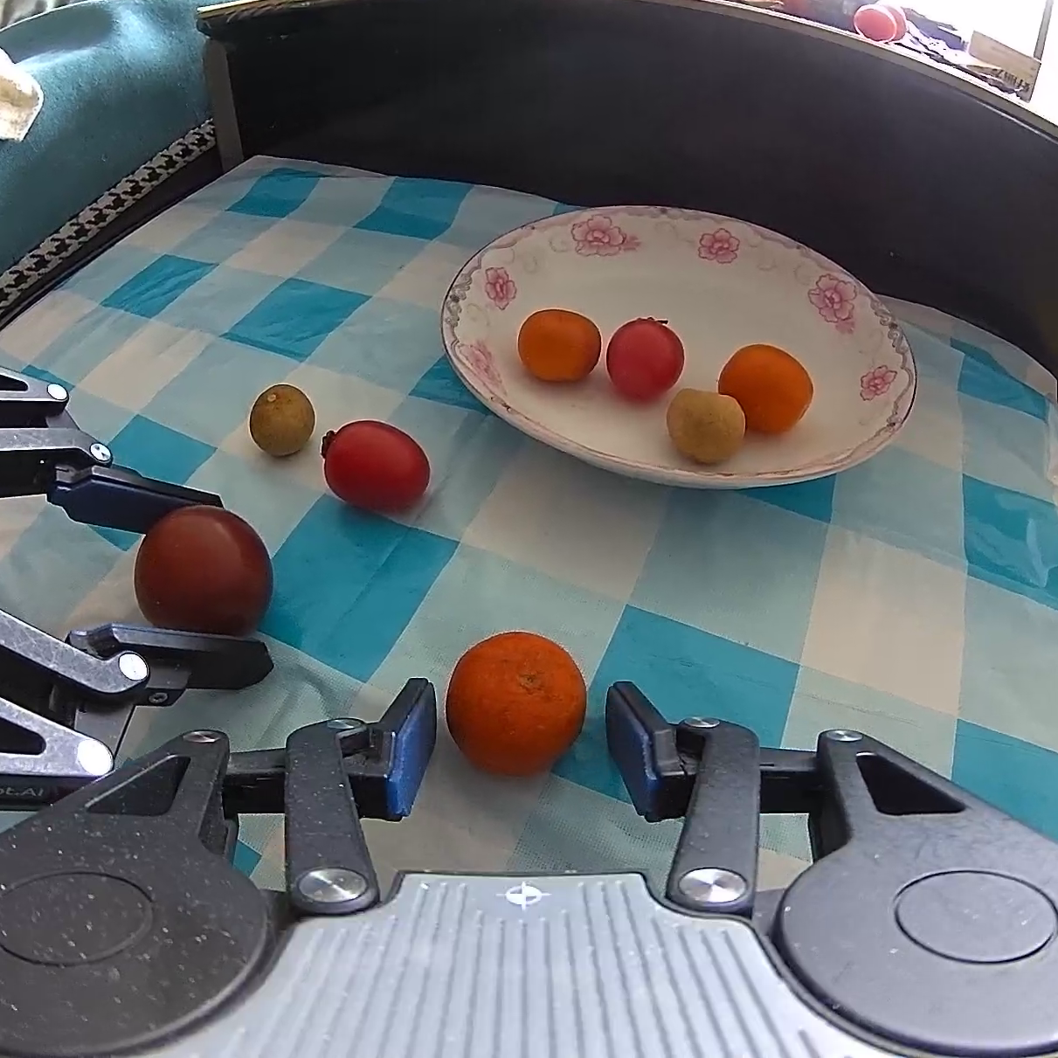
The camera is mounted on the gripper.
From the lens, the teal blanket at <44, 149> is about 26.2 cm away.
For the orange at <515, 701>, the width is 3.0 cm.
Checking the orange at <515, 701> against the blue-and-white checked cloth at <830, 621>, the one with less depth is the orange.
